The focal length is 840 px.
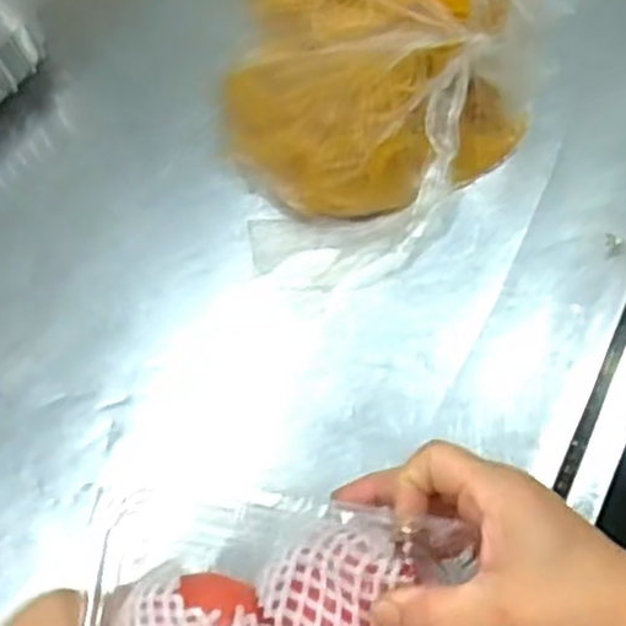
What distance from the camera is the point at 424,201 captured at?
530 mm

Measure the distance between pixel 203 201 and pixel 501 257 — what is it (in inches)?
7.85

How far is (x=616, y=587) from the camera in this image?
0.319 metres

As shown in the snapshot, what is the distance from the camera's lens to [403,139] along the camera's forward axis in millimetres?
533

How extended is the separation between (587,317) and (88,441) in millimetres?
316

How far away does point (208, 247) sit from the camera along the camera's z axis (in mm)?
555

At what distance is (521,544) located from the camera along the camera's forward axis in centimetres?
33.0

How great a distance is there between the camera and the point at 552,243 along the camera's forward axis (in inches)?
21.66

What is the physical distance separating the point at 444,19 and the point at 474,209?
4.70 inches

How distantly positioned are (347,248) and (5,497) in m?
0.262

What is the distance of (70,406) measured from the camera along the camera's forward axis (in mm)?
523

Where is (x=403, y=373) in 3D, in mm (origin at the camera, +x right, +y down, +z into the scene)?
(56, 38, 519)

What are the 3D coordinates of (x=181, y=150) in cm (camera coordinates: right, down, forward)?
(-8.9, -10.9, 58.4)

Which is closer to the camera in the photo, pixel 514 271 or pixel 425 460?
pixel 425 460

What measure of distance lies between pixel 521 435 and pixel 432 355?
73 millimetres

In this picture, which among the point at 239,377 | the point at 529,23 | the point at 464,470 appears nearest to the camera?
the point at 464,470

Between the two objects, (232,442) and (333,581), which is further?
(232,442)

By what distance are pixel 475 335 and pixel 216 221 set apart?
184mm

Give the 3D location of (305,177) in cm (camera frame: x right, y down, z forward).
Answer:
(-0.5, -8.3, 53.0)

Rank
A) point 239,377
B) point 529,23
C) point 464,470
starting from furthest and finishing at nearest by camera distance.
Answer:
point 239,377 → point 529,23 → point 464,470

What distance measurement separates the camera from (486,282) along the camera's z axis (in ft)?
1.783

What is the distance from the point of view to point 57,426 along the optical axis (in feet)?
1.705

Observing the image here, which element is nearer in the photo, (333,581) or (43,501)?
(333,581)
